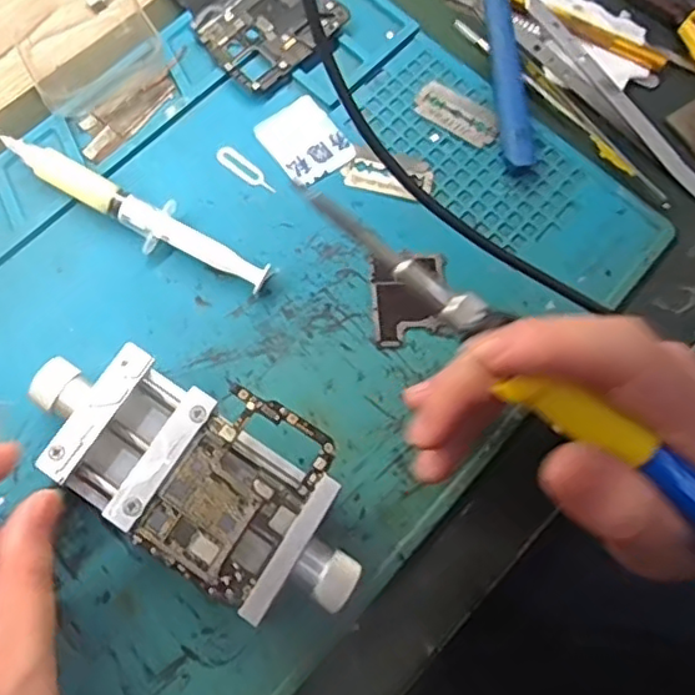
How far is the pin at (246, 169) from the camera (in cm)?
32.6
